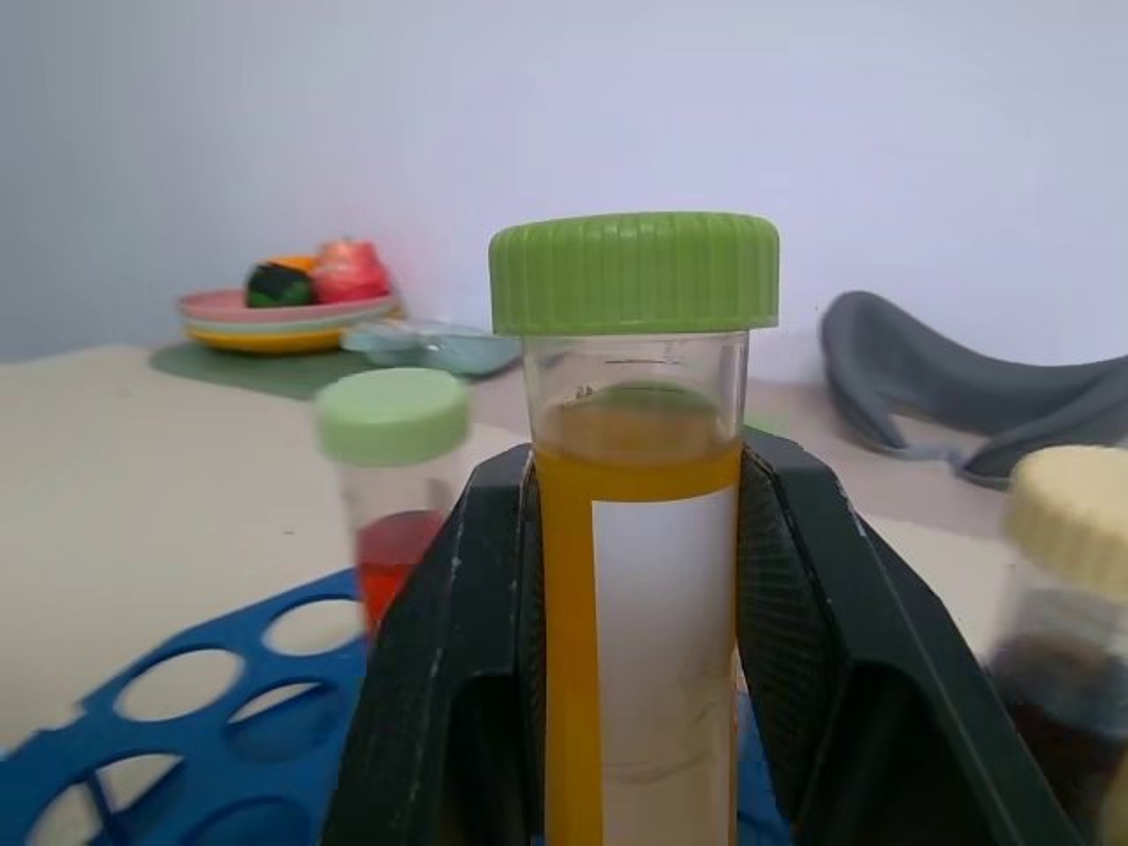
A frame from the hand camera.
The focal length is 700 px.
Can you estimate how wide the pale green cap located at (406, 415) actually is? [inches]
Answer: 1.3 in
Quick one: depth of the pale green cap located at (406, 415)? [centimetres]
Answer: 14.5 cm
